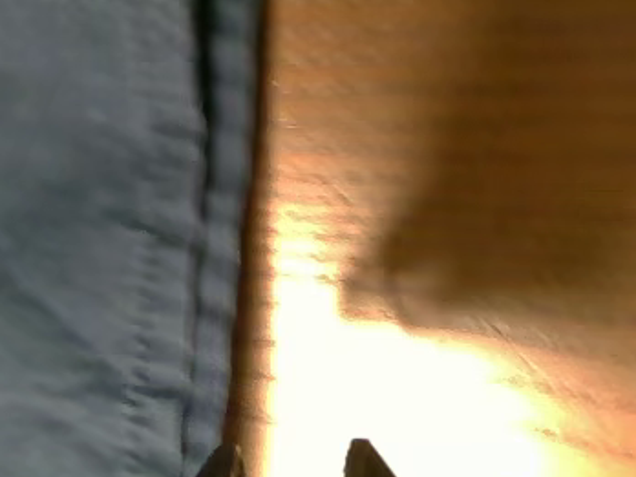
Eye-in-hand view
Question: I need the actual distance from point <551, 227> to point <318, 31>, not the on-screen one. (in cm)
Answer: 5.3 centimeters

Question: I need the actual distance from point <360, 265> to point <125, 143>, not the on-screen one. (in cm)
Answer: 5.3 centimeters

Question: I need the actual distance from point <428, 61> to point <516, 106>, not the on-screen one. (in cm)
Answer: 1.7 centimeters

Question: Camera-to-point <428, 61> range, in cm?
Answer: 10.4 centimeters

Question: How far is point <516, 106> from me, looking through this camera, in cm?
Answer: 10.3 centimeters

